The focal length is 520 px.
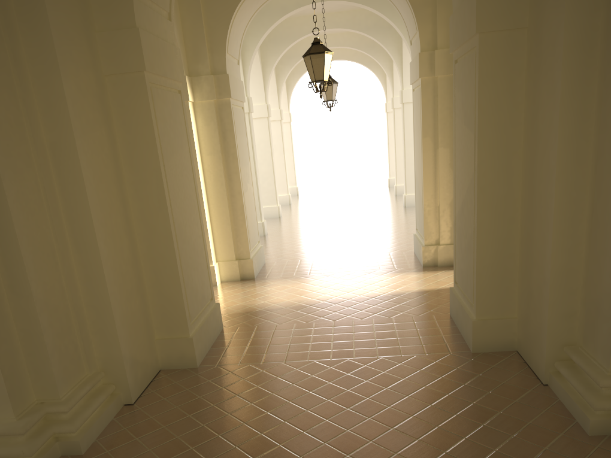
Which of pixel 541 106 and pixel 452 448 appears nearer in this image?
pixel 452 448

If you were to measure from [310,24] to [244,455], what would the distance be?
16900mm

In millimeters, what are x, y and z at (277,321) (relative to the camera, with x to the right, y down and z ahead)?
(-452, 1456, 8219)

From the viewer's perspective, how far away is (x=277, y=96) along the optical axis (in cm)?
2309

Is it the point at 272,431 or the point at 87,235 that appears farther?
the point at 87,235

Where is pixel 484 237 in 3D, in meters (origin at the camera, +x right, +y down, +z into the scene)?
(2.08, 0.10, 6.16)

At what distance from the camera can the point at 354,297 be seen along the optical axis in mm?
9085

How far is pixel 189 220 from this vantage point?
718cm

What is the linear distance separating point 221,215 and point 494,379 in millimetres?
6754

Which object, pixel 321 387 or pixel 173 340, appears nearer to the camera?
pixel 321 387

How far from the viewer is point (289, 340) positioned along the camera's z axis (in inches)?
289

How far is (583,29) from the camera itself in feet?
15.8

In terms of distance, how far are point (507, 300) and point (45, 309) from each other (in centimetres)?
509

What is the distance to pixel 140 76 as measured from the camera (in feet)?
20.2

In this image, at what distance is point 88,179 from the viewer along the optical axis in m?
5.46

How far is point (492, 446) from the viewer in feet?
14.3

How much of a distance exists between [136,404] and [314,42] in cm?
605

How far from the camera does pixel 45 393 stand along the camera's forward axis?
497 cm

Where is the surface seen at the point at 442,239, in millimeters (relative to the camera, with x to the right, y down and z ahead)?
(2738, 210, 10595)

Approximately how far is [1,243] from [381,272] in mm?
7334

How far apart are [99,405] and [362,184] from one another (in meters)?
25.6

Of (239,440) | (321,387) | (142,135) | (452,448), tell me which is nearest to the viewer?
(452,448)

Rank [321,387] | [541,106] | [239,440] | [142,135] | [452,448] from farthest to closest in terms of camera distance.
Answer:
[142,135] → [321,387] → [541,106] → [239,440] → [452,448]
